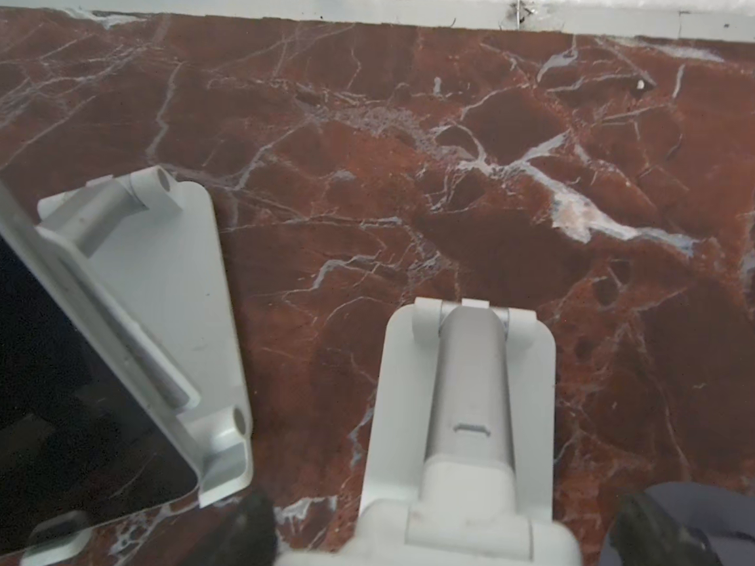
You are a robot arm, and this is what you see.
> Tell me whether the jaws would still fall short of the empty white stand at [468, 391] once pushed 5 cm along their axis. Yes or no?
no
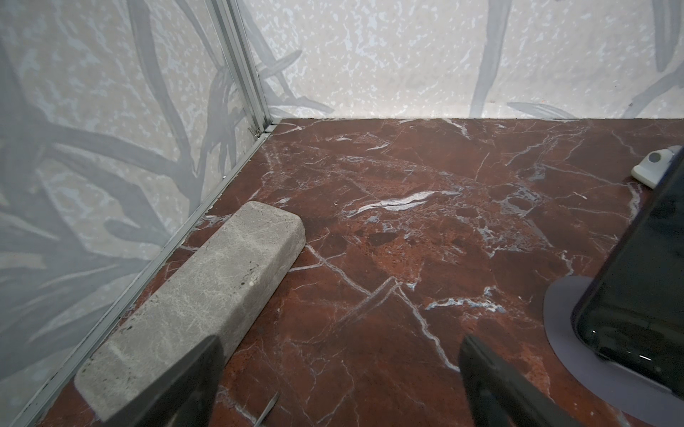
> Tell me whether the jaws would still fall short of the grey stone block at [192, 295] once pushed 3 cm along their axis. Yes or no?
yes
